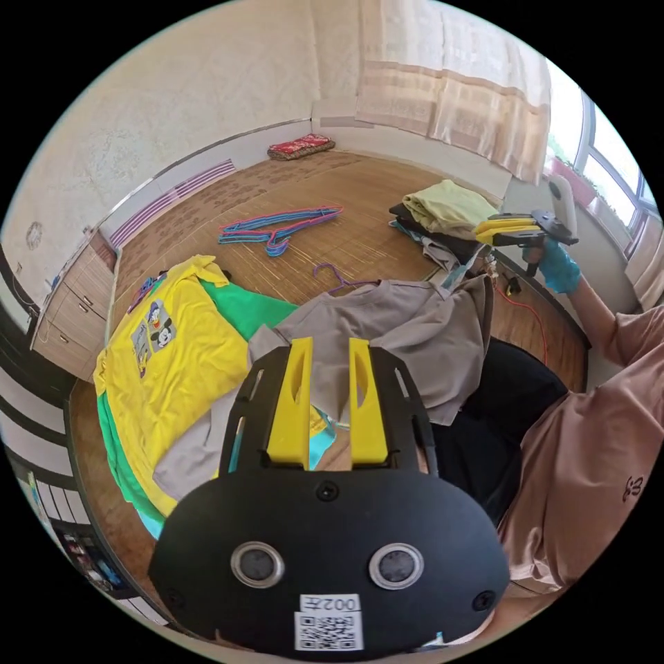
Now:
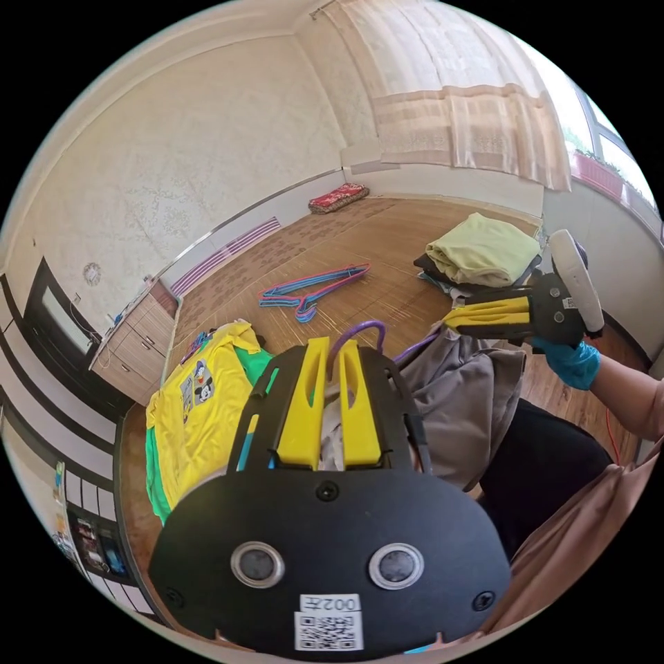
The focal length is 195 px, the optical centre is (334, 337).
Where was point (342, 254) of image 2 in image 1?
[309, 198]
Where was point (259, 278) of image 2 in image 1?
[213, 218]
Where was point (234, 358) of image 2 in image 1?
[201, 290]
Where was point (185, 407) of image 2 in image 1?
[140, 358]
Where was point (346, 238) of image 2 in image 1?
[312, 184]
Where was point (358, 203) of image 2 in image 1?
[322, 154]
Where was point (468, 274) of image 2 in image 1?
[444, 224]
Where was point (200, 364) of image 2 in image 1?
[155, 306]
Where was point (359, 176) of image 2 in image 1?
[327, 128]
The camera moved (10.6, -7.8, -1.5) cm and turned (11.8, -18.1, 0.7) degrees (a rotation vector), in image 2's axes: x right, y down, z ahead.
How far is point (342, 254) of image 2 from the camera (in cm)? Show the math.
In image 1: (309, 198)
Lens distortion: too large to triangulate
Depth by eye ≈ 92.6 cm
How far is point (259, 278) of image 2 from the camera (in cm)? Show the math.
In image 1: (213, 218)
Lens distortion: too large to triangulate
Depth by eye ≈ 109.0 cm
